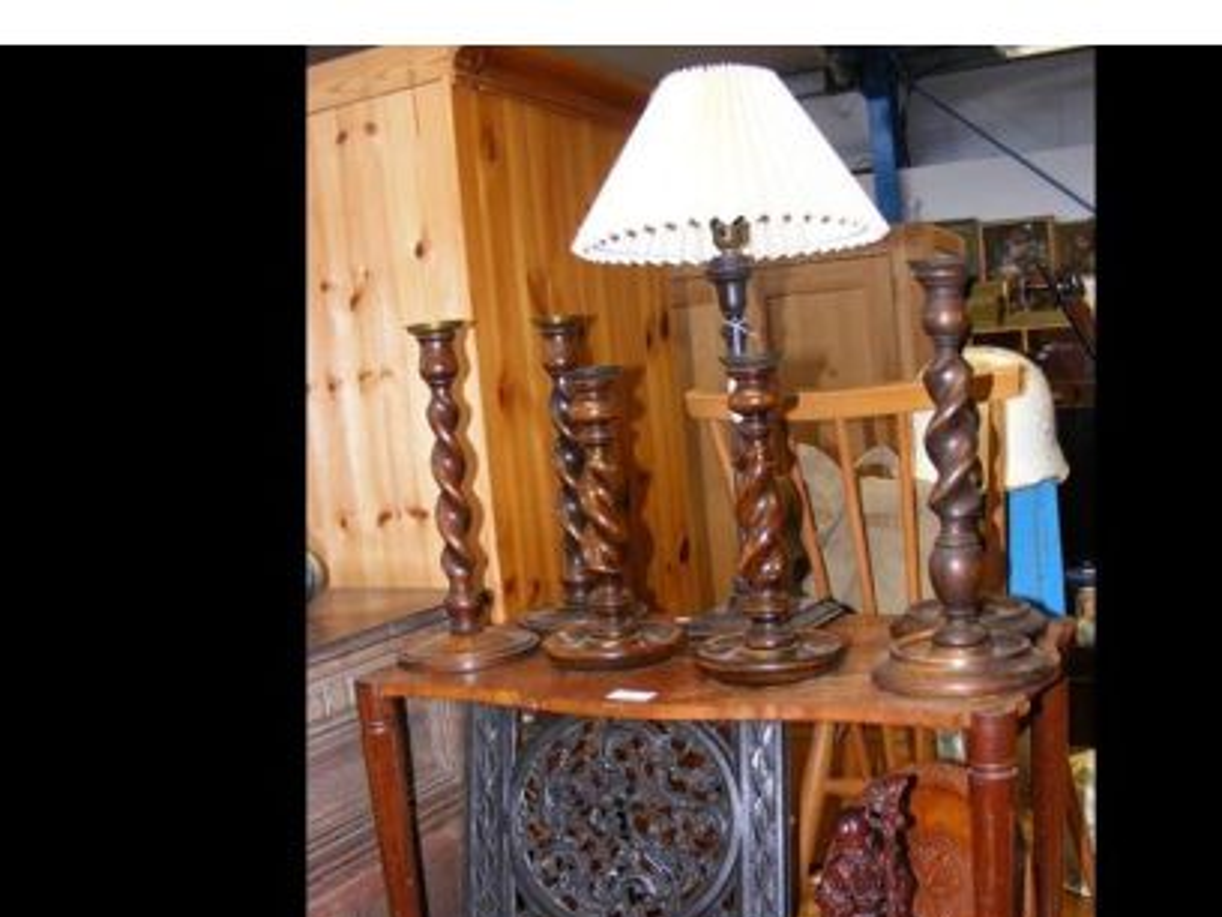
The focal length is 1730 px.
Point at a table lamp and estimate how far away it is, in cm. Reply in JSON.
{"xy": [735, 220], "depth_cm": 143.7}
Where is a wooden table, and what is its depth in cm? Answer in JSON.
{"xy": [753, 708], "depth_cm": 136.2}
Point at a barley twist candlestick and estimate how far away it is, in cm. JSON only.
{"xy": [959, 528], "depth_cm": 134.7}
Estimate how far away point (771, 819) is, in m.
1.490
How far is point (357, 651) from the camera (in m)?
1.636
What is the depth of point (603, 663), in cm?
147.5
